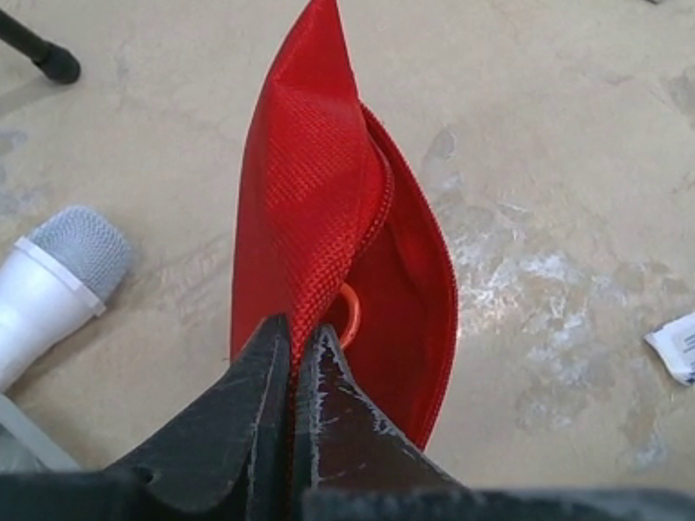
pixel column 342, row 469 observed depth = 7.7 cm
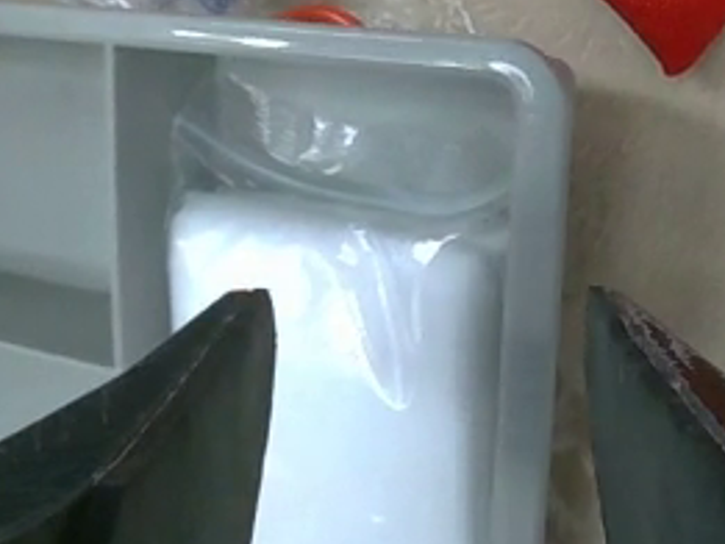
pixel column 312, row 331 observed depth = 20.9 cm
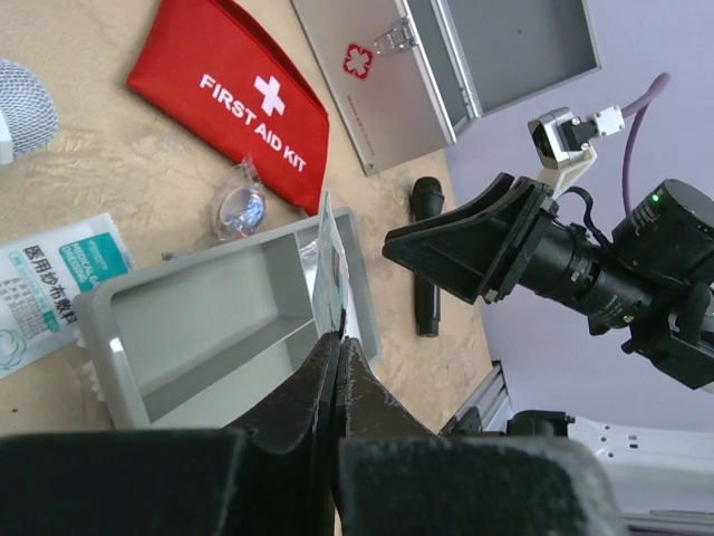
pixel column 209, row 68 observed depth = 31.6 cm
